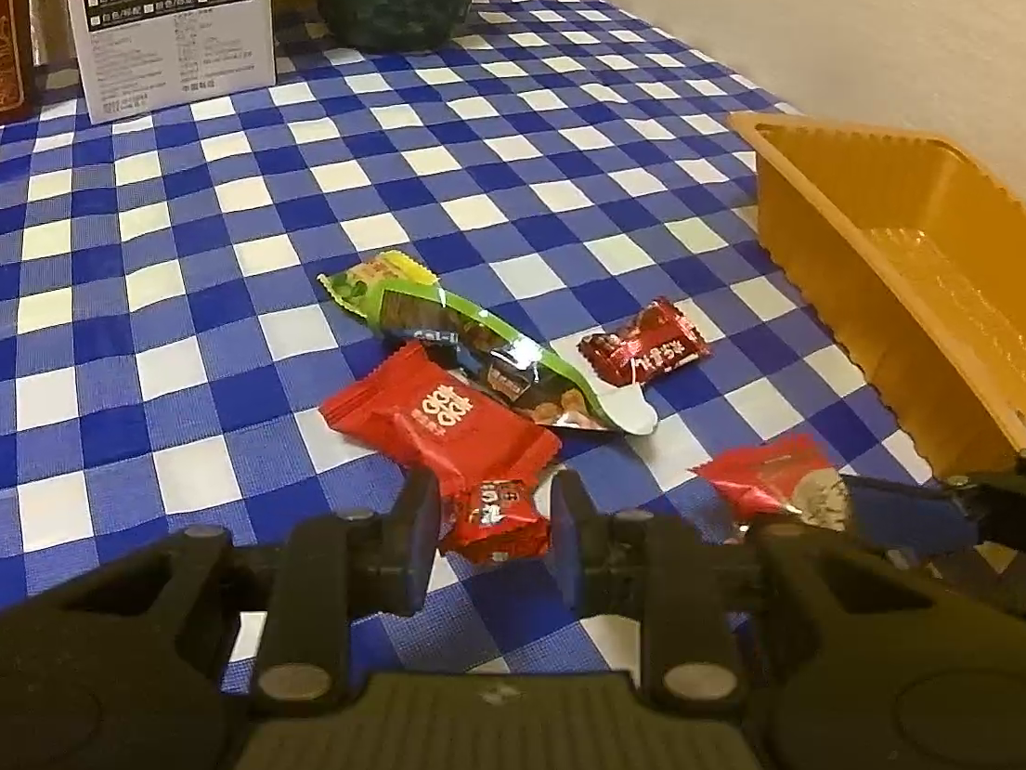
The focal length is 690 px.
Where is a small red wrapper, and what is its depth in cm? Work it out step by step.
Location: (657, 342)
Edges: (629, 322), (658, 376)
Size in the image = √((658 − 629)² + (376 − 322)²) = 61 px
True size ≈ 2.6 cm
Depth = focal length × true size / size in the image = 690 × 2.6 / 61 = 29.4 cm
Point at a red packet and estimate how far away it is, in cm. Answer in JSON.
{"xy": [786, 476], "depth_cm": 19.3}
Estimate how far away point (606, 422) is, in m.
0.236
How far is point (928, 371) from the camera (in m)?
0.243
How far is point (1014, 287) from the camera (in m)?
0.350
